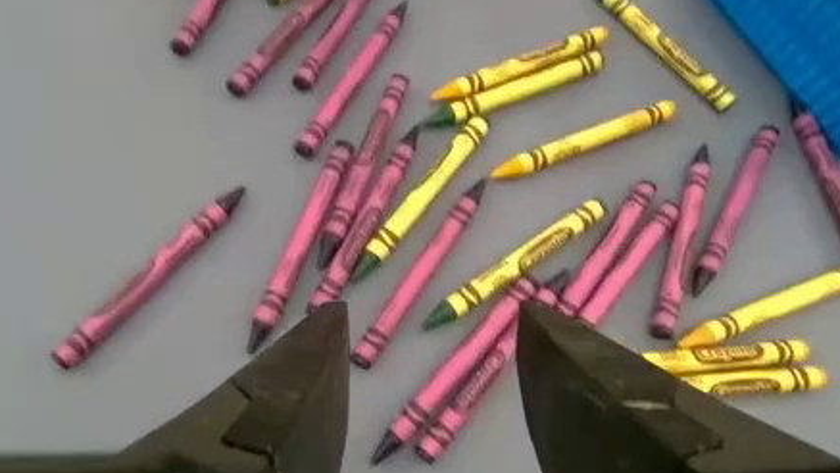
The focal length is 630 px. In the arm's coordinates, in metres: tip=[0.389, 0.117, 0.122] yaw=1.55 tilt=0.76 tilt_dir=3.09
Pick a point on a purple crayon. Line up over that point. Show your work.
Purple crayon: pixel (97, 327)
Spot straight below the gripper: (396, 414)
Gap right in the picture ≈ -0.107 m
Gap up in the picture ≈ 0.028 m
Picture right, in the arm's axes = (cos(yaw), sin(yaw)) = (cos(1.55), sin(1.55)) = (0.021, 1.000)
Picture up, in the arm's axes = (-sin(yaw), cos(yaw)) = (-1.000, 0.021)
Move = gap right × picture right + gap up × picture up = -0.107 × (0.021, 1.000) + 0.028 × (-1.000, 0.021) = (-0.030, -0.106) m
Target = tip + move = (0.389, 0.117) + (-0.030, -0.106) = (0.359, 0.011) m
Distance to move = √((-0.030)² + (-0.106)²) = 0.110 m
Lined up before moving (within 0.02 m)? 0.110 ≥ 0.02, so no
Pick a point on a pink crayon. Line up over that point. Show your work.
Pink crayon: pixel (387, 29)
Spot straight below the gripper: (396, 414)
Gap right in the picture ≈ -0.002 m
Gap up in the picture ≈ 0.165 m
Picture right, in the arm's axes = (cos(yaw), sin(yaw)) = (cos(1.55), sin(1.55)) = (0.021, 1.000)
Picture up, in the arm's axes = (-sin(yaw), cos(yaw)) = (-1.000, 0.021)
Move = gap right × picture right + gap up × picture up = -0.002 × (0.021, 1.000) + 0.165 × (-1.000, 0.021) = (-0.165, 0.001) m
Target = tip + move = (0.389, 0.117) + (-0.165, 0.001) = (0.224, 0.118) m
Distance to move = √((-0.165)² + 0.001²) = 0.165 m
Lined up before moving (within 0.02 m)? 0.165 ≥ 0.02, so no
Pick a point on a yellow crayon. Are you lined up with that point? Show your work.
Yellow crayon: pixel (839, 279)
Spot straight below the gripper: (396, 414)
Gap right in the picture ≈ 0.183 m
Gap up in the picture ≈ 0.054 m
Picture right, in the arm's axes = (cos(yaw), sin(yaw)) = (cos(1.55), sin(1.55)) = (0.021, 1.000)
Picture up, in the arm's axes = (-sin(yaw), cos(yaw)) = (-1.000, 0.021)
Move = gap right × picture right + gap up × picture up = 0.183 × (0.021, 1.000) + 0.054 × (-1.000, 0.021) = (-0.050, 0.184) m
Target = tip + move = (0.389, 0.117) + (-0.050, 0.184) = (0.339, 0.301) m
Distance to move = √((-0.050)² + 0.184²) = 0.191 m
Lined up (within 0.02 m)? 0.191 ≥ 0.02, so no
